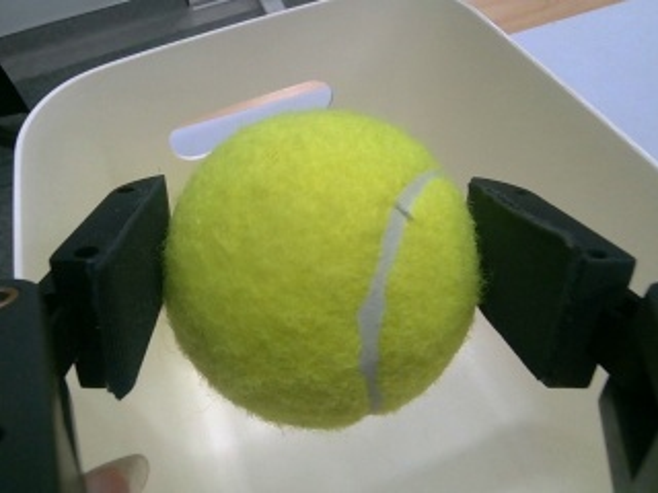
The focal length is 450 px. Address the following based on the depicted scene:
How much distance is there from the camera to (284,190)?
0.085m

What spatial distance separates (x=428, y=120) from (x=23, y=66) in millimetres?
1643

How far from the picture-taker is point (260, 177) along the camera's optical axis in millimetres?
87

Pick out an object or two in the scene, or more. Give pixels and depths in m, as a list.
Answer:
- white plastic bin (519, 93): 0.172 m
- yellow-green tennis ball (319, 274): 0.083 m

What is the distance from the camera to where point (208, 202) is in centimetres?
9.1

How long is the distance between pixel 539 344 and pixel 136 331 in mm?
79

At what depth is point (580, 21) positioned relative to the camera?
418 millimetres

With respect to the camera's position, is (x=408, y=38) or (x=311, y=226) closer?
(x=311, y=226)

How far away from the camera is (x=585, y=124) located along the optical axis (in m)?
0.152

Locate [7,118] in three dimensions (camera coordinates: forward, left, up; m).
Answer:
(1.163, 0.907, 0.364)

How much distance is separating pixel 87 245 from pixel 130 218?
0.011 m

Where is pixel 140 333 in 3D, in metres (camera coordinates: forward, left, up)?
(0.088, 0.039, -0.018)

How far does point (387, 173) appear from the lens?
88 mm

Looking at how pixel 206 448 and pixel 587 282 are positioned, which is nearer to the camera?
pixel 587 282

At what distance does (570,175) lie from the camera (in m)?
0.165

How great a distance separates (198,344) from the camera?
0.307 feet

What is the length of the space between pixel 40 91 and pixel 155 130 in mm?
1458

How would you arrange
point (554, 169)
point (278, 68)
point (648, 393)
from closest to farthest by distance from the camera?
1. point (648, 393)
2. point (554, 169)
3. point (278, 68)
